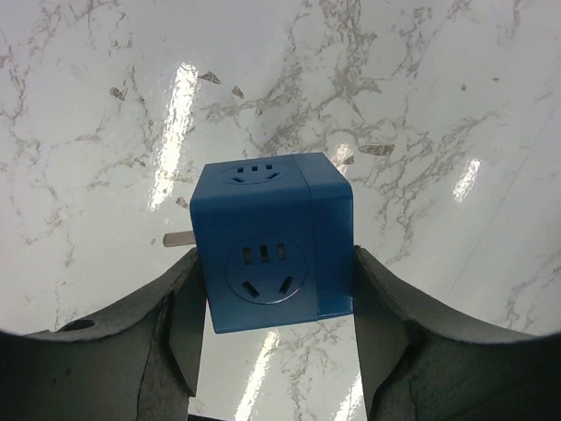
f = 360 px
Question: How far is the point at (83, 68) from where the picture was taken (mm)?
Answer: That's 233 millimetres.

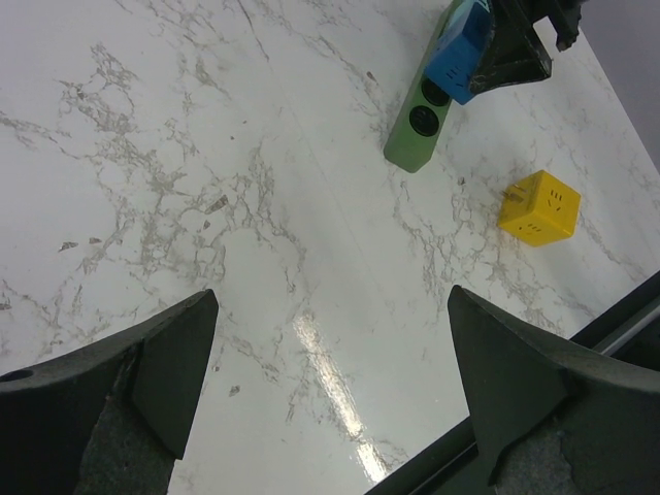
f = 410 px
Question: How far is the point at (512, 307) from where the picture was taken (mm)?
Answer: That's 466 millimetres.

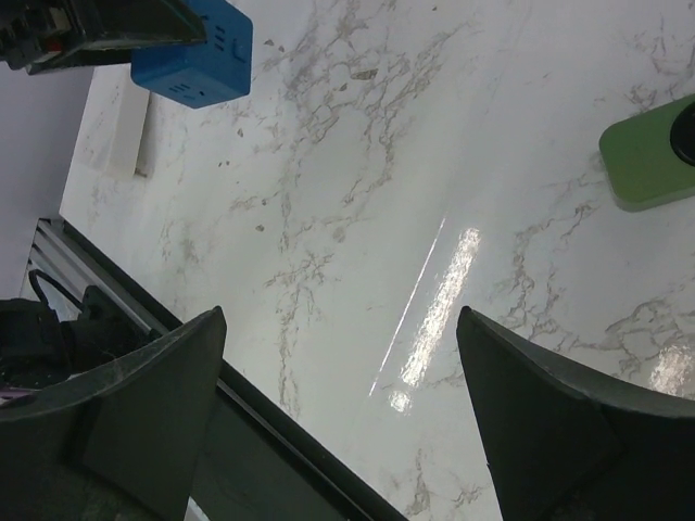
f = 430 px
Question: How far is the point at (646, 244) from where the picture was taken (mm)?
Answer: That's 240 millimetres.

